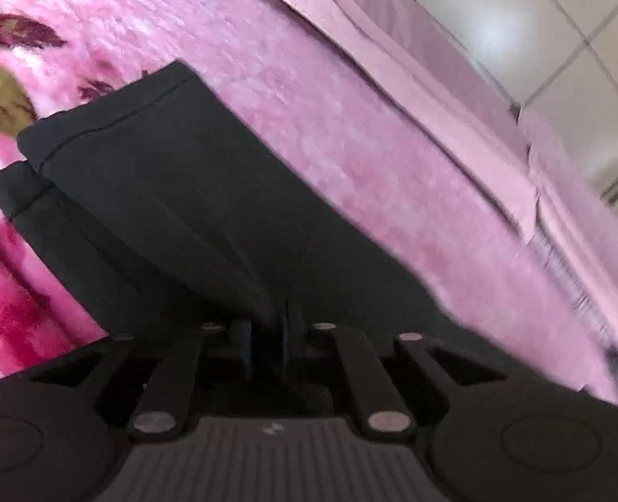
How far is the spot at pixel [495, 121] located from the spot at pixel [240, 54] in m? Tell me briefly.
~0.57m
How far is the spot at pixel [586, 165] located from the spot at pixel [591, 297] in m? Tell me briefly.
~1.49m
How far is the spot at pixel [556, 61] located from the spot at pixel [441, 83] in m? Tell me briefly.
~1.68m
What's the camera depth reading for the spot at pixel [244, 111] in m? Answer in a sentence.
I'd estimate 0.29m.
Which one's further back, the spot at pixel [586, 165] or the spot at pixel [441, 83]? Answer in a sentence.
The spot at pixel [586, 165] is more distant.
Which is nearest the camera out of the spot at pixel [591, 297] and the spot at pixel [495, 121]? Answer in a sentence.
The spot at pixel [495, 121] is the nearer one.
